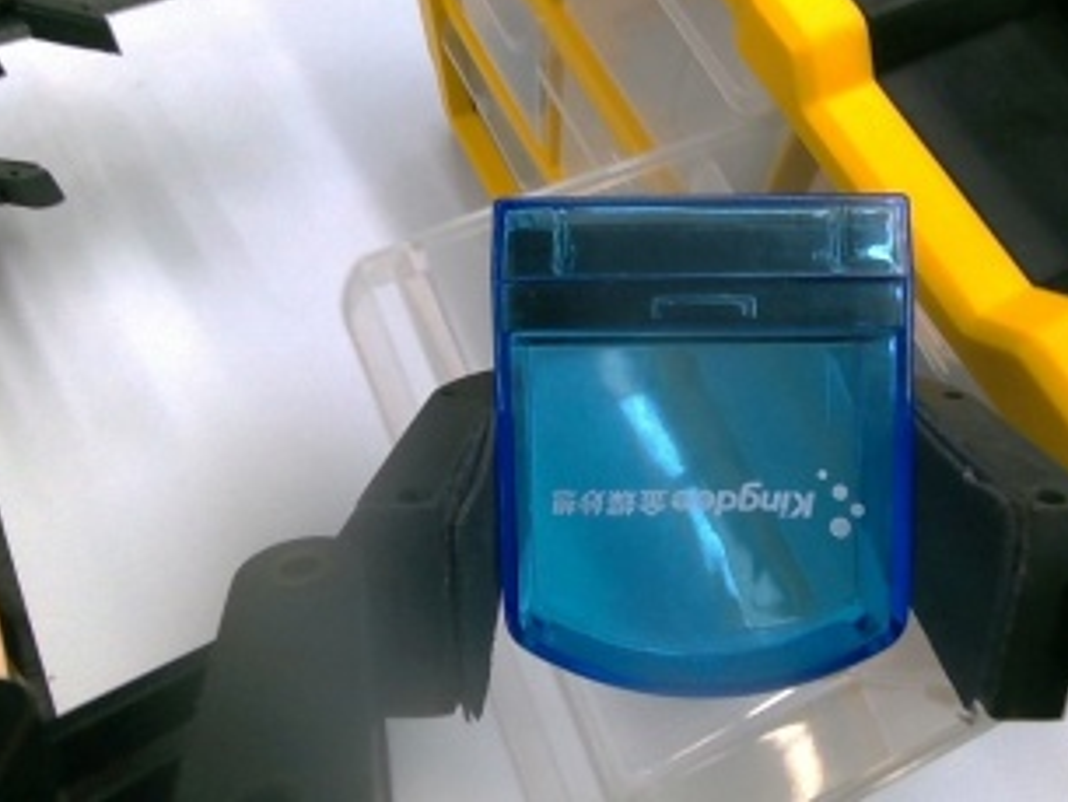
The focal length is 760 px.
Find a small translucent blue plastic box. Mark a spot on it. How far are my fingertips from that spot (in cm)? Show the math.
Where the fingertips would meet: at (685, 425), depth ≈ 11.2 cm
Small translucent blue plastic box: at (702, 316), depth ≈ 7.8 cm
Ahead = object depth - fingertip depth = 7.8 - 11.2 = -3.4 cm
Right of the fingertips ≈ -0.1 cm
Down from the fingertips ≈ -1.3 cm
Distance = √(ahead² + right² + down²) = √((-3.4)² + (-0.1)² + (-1.3)²) = 3.6 cm
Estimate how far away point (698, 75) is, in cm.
19.2
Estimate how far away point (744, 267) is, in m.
0.078
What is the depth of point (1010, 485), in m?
0.071
